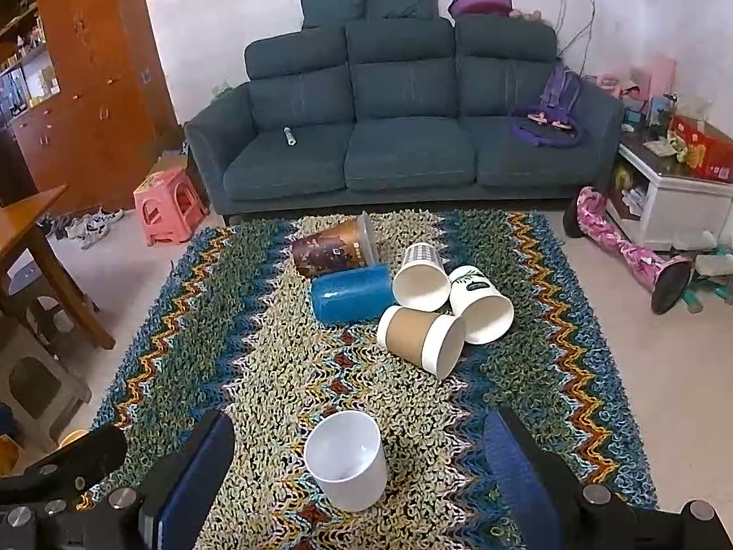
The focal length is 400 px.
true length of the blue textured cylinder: 99 millimetres
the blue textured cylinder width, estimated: 66 millimetres
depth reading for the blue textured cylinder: 487 millimetres
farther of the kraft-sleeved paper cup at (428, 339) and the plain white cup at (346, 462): the kraft-sleeved paper cup
